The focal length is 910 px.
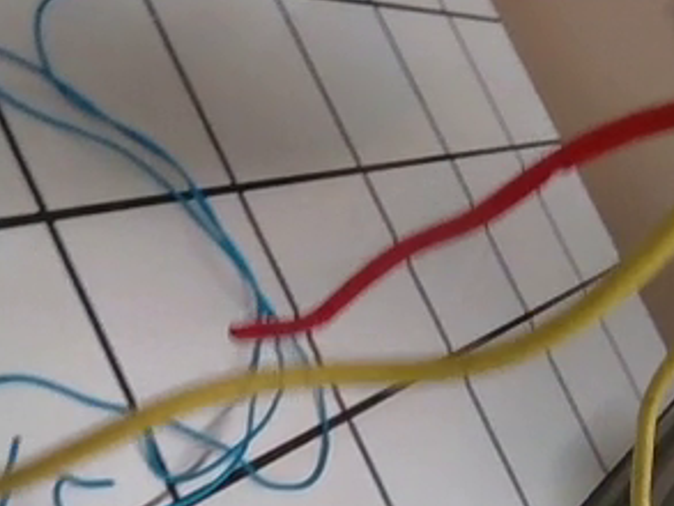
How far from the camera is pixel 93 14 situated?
13.60 inches

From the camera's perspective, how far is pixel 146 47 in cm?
36.2

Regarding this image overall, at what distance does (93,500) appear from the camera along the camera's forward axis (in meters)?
0.247

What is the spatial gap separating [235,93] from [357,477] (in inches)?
6.71

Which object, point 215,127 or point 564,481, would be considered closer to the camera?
point 215,127

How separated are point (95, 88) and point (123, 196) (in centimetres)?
4.4

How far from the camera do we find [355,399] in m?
0.363

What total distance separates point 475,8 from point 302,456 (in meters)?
0.445

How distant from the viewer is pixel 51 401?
0.252 meters

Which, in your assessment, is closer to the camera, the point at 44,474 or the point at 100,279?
the point at 44,474

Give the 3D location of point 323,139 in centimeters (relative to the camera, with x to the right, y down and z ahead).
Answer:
(-0.7, -5.2, 43.6)

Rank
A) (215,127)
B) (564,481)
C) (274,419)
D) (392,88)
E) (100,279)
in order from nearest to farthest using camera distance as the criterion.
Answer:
(100,279), (274,419), (215,127), (564,481), (392,88)

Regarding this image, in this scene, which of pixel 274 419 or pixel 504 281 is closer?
pixel 274 419

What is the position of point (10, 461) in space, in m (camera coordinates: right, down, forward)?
(-0.087, 0.055, 0.232)

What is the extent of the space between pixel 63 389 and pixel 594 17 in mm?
597

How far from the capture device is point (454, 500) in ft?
1.265

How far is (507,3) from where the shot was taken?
0.769 metres

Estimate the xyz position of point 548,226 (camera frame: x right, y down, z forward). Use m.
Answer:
(0.134, -0.015, 0.605)

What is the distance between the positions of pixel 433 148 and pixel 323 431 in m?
0.230

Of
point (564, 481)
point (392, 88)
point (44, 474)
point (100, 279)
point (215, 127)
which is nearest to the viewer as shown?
point (44, 474)

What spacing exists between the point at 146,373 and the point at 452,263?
0.762 ft

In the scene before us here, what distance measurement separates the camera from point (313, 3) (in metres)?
0.489

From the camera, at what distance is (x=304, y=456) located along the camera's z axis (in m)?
0.325
